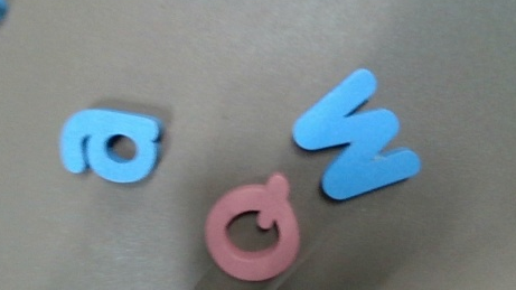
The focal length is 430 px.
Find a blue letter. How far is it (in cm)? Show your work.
Pixel: (362, 169)
Edges: (327, 94), (378, 188)
Apparent size = √((378 - 327)² + (188 - 94)²) = 107 px
Actual size ≈ 3.5 cm
Distance = focal length × actual size / apparent size = 430 × 3.5 / 107 = 14.1 cm
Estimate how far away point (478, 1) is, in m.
0.14
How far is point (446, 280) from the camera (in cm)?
15.3
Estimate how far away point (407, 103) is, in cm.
14.4
